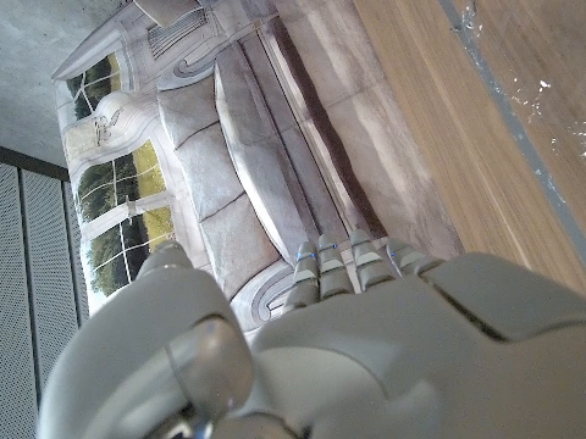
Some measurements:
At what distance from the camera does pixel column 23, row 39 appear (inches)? 35.9
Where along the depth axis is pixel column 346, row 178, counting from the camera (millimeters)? 582
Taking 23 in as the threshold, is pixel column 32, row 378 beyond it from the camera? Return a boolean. true
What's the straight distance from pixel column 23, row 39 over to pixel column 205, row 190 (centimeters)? 89.4
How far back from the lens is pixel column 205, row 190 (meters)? 0.661
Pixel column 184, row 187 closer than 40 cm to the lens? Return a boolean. false
